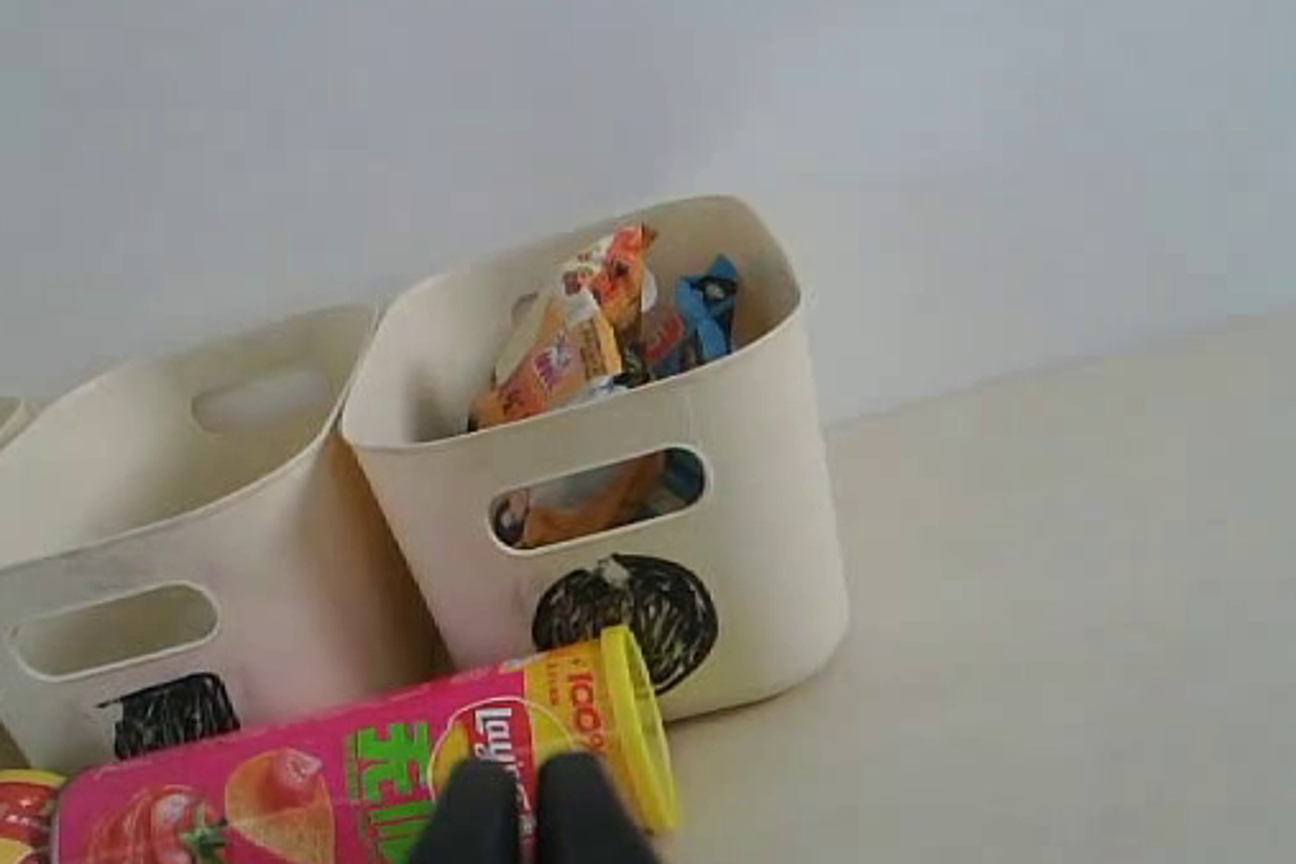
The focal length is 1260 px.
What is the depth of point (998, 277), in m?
0.633
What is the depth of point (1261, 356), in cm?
60.3
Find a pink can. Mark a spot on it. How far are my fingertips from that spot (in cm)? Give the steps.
Where the fingertips would meet: at (521, 843), depth: about 12.0 cm
Pink can: at (244, 826), depth: about 42.3 cm
Ahead = object depth - fingertip depth = 42.3 - 12.0 = 30.3 cm
Right of the fingertips: about -9.4 cm
Down from the fingertips: about 7.4 cm
Total distance = sqrt(ahead^2 + right^2 + down^2) = sqrt(30.3^2 + (-9.4)^2 + 7.4^2) = 32.6 cm
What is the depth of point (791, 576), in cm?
46.5
